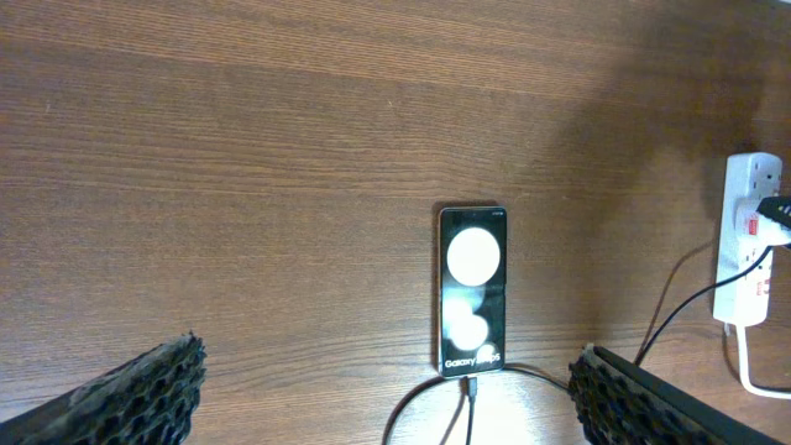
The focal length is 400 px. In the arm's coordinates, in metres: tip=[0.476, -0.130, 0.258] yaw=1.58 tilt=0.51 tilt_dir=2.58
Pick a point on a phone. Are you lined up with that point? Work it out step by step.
Phone: pixel (473, 228)
Where the gripper would land: (305, 252)
Error right in the image ≈ 0.156 m
Error up in the image ≈ 0.021 m
Image right, in the arm's axes = (cos(yaw), sin(yaw)) = (cos(1.58), sin(1.58)) = (-0.009, 1.000)
Image up, in the arm's axes = (-sin(yaw), cos(yaw)) = (-1.000, -0.009)
Move = error right × image right + error up × image up = 0.156 × (-0.009, 1.000) + 0.021 × (-1.000, -0.009) = (-0.022, 0.156) m
Goal = tip + move = (0.476, -0.130) + (-0.022, 0.156) = (0.454, 0.026) m
Length of the move = √((-0.022)² + 0.156²) = 0.158 m
Lined up (within 0.02 m)? 0.158 ≥ 0.02, so no
